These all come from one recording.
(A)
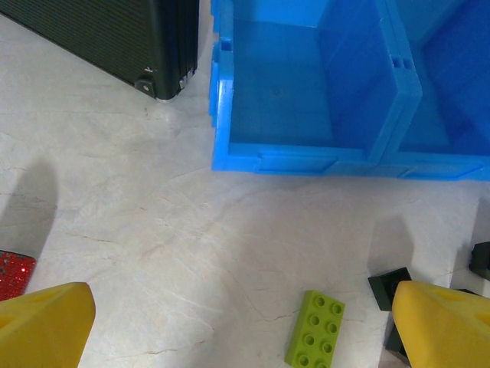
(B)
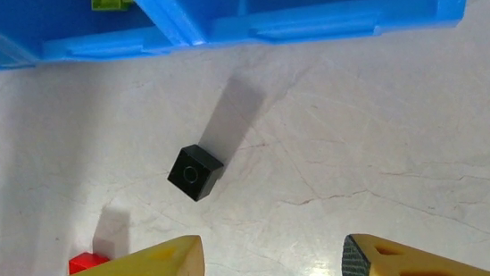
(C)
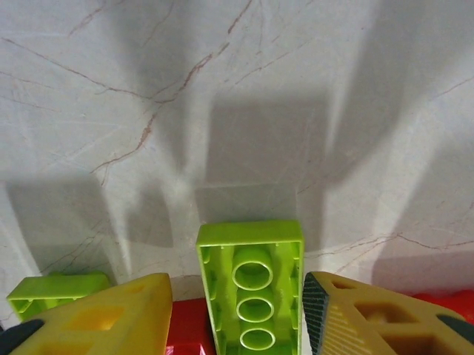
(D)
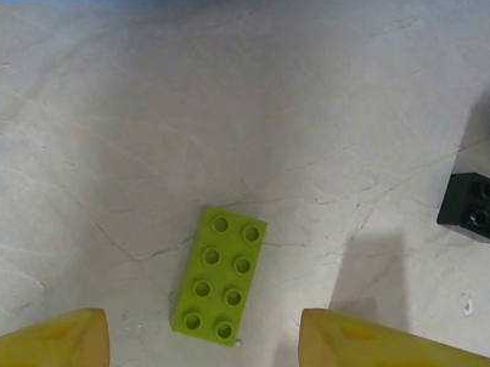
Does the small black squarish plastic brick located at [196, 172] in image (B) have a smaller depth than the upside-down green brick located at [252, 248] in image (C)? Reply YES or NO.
NO
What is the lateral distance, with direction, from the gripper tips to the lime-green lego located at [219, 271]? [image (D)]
9 millimetres right
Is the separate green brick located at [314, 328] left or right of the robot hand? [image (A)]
right
